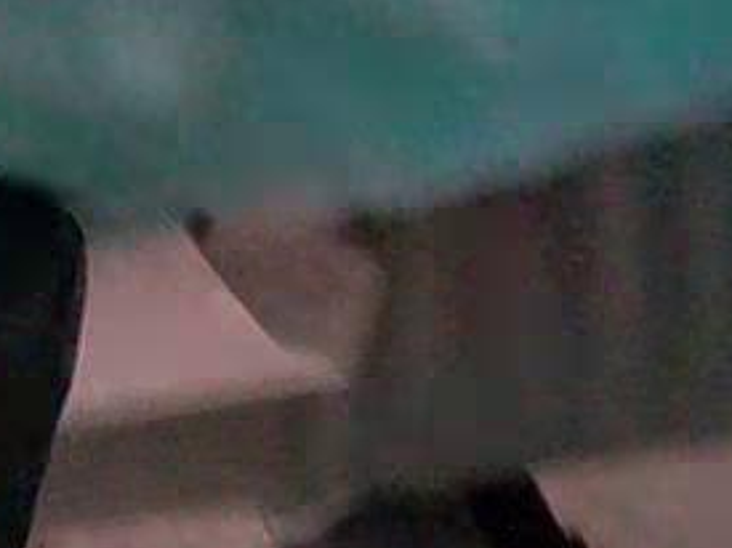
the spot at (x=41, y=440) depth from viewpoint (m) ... 0.085
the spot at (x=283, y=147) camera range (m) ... 0.091
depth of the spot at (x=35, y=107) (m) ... 0.083
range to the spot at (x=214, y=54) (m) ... 0.081
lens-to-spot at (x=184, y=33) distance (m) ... 0.080
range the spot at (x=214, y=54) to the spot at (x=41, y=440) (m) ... 0.033
